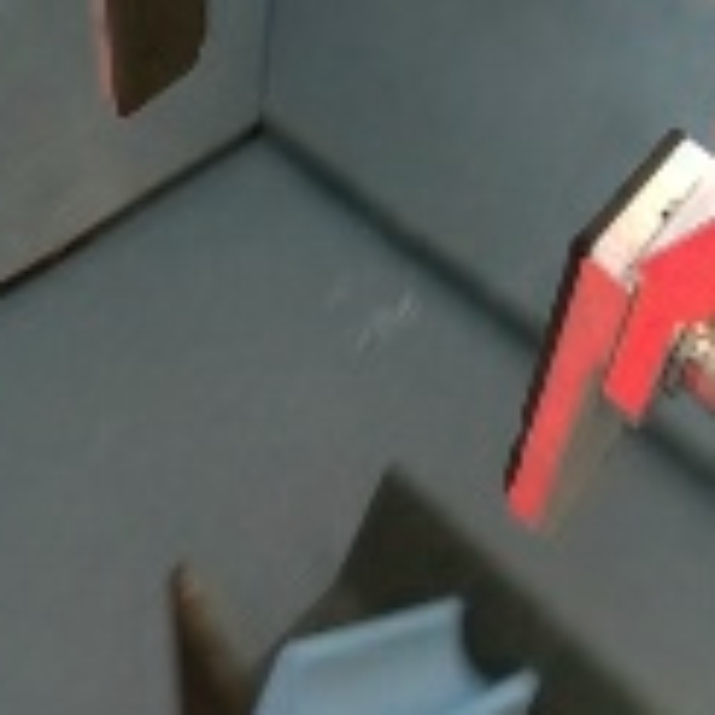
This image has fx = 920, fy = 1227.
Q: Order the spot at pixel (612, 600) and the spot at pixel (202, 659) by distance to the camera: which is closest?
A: Should be the spot at pixel (202, 659).
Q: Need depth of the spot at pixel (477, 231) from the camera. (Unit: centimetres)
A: Roughly 45.8 centimeters from the viewpoint.
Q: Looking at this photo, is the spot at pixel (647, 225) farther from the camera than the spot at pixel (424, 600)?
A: No
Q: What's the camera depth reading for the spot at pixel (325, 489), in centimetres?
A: It's about 38.3 centimeters away.
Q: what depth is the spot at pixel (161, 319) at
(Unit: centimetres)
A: Approximately 43.7 centimeters.
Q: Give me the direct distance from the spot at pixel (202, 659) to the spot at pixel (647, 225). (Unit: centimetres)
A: ~18.5 centimeters
